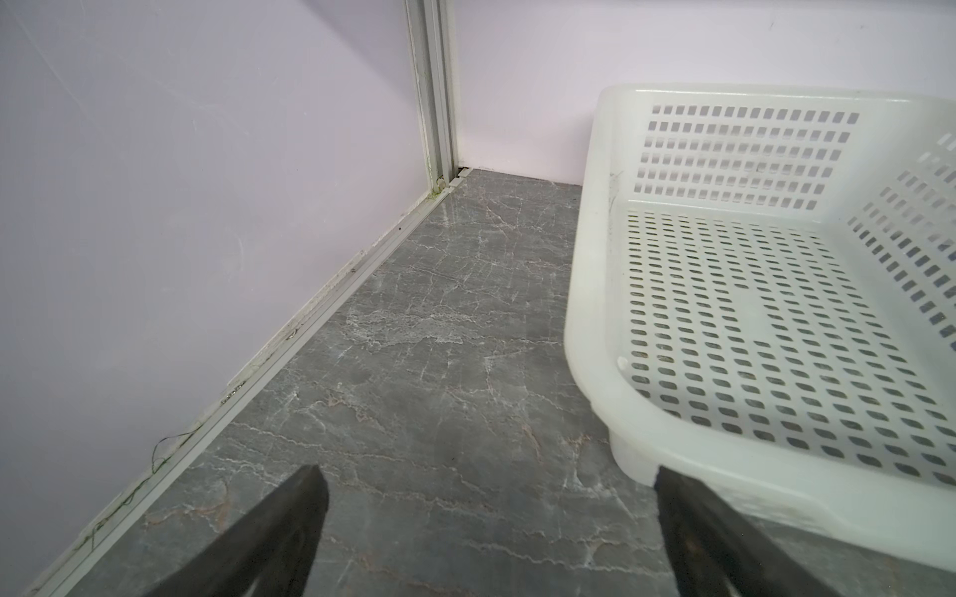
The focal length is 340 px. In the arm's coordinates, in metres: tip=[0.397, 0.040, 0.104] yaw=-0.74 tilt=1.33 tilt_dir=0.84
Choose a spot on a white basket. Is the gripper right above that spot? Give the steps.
White basket: at (762, 312)
Where the gripper would land: (486, 576)
Error right in the image ≈ 0.206 m
Error up in the image ≈ 0.141 m
Image right, in the arm's axes = (cos(yaw), sin(yaw)) = (cos(-0.74), sin(-0.74)) = (0.738, -0.674)
Image up, in the arm's axes = (-sin(yaw), cos(yaw)) = (0.674, 0.738)
Move = error right × image right + error up × image up = 0.206 × (0.738, -0.674) + 0.141 × (0.674, 0.738) = (0.247, -0.035) m
New position = tip + move = (0.397, 0.040) + (0.247, -0.035) = (0.644, 0.005) m
Length of the move = √(0.247² + (-0.035)²) = 0.249 m
Lined up (within 0.02 m)? 0.249 ≥ 0.02, so no
